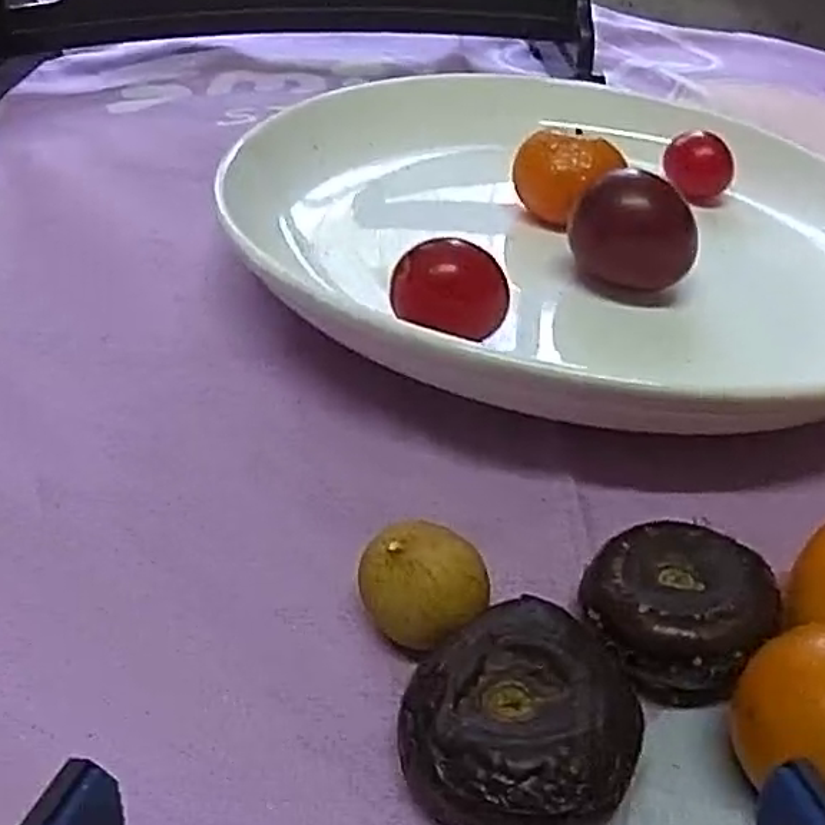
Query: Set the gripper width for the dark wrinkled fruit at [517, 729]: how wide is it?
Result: 0.044 m
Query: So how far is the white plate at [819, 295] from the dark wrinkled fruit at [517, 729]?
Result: 0.227 m
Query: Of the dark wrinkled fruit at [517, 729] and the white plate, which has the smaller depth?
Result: The dark wrinkled fruit
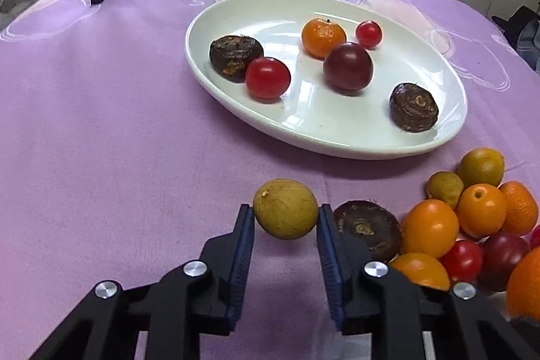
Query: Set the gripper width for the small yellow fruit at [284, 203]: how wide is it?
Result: 0.026 m
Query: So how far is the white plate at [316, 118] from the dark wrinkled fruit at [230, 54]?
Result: 0.081 m
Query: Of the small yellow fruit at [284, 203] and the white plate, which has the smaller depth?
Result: The small yellow fruit
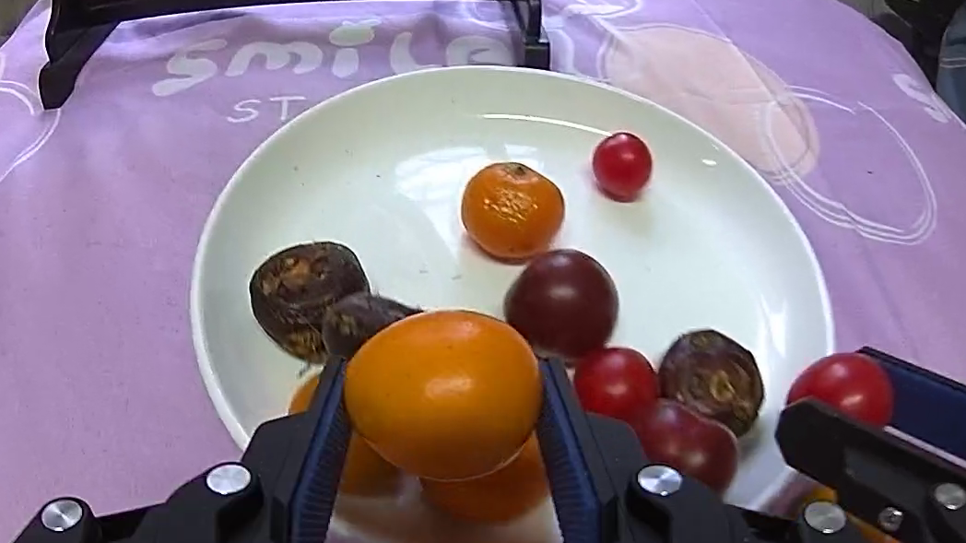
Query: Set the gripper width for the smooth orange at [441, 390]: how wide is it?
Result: 0.038 m
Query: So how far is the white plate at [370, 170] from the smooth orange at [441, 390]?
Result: 0.187 m
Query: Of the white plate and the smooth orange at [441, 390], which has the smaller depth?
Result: The smooth orange
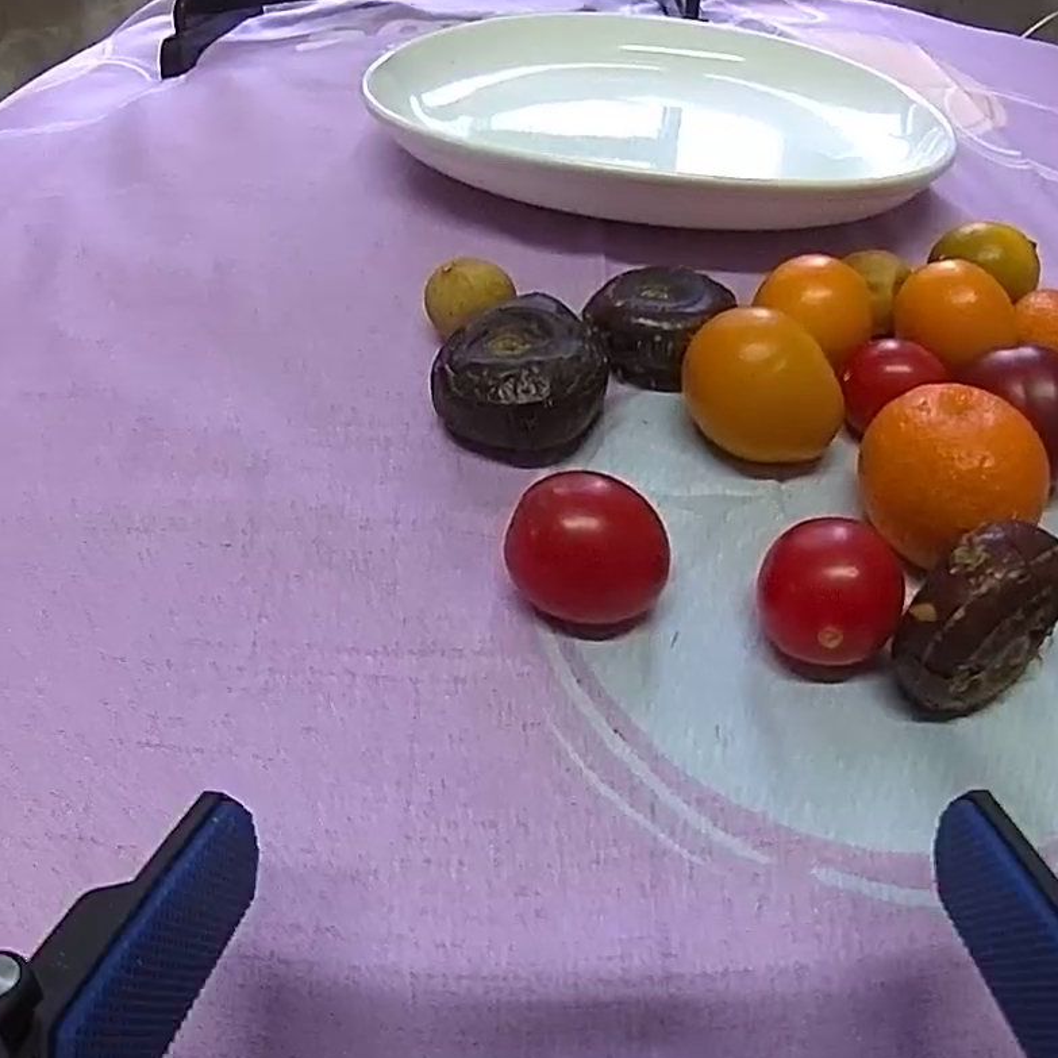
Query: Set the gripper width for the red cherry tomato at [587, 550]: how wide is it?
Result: 0.032 m
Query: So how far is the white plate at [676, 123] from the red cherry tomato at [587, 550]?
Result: 0.277 m
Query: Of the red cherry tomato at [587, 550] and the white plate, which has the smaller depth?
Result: The red cherry tomato
